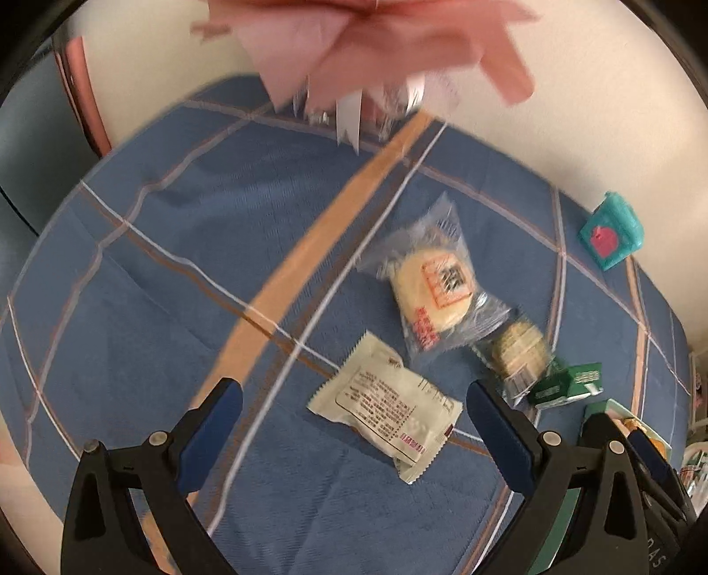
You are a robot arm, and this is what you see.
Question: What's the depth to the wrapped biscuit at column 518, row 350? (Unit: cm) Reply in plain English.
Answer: The wrapped biscuit at column 518, row 350 has a depth from the camera of 17.6 cm.

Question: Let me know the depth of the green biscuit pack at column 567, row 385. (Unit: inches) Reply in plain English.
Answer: Seen from the camera, the green biscuit pack at column 567, row 385 lies at a depth of 5.6 in.

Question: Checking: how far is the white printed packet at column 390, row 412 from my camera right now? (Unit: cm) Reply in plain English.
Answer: The camera sees the white printed packet at column 390, row 412 at a depth of 15.3 cm.

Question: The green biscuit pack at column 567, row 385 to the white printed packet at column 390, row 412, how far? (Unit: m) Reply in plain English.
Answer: A straight line from the green biscuit pack at column 567, row 385 to the white printed packet at column 390, row 412 would be 0.131 m long.

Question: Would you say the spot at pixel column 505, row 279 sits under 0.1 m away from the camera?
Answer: no

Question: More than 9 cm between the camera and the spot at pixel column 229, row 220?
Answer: yes

